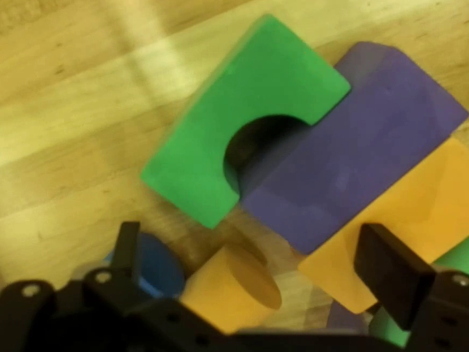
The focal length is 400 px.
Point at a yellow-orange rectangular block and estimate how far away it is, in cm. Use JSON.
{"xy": [440, 199], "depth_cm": 13.9}
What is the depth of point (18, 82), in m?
0.18
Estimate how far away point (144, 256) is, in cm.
18.9
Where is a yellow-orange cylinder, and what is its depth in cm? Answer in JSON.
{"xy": [227, 292], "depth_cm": 17.4}
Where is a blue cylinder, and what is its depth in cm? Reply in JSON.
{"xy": [158, 269], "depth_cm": 18.9}
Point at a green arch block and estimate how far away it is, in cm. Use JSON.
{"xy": [246, 114], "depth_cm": 14.1}
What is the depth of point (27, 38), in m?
0.18
